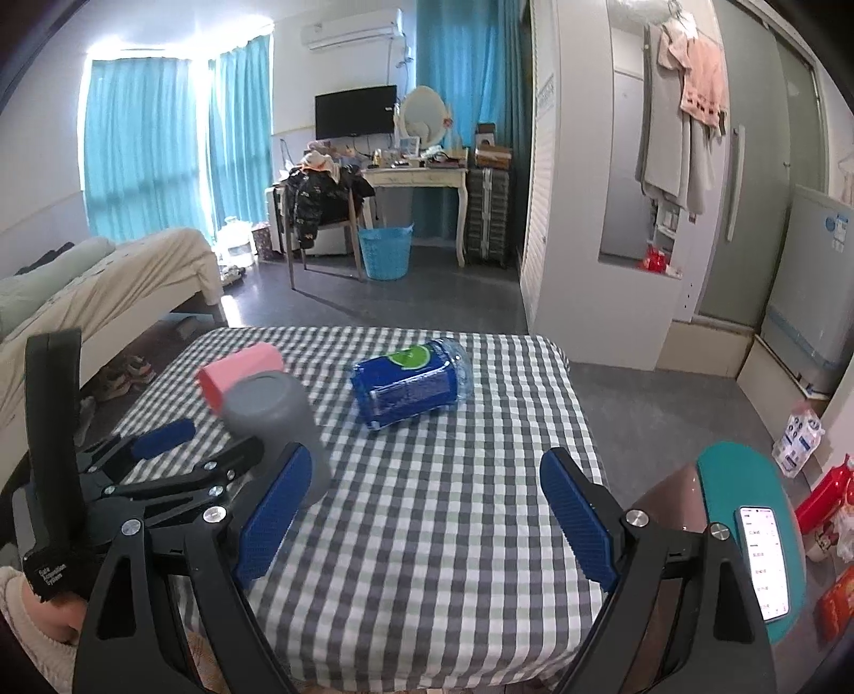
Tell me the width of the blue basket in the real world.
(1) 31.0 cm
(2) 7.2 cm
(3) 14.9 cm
(1)
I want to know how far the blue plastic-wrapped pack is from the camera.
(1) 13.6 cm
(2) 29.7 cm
(2)
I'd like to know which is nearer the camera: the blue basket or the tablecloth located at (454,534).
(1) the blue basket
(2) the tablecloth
(2)
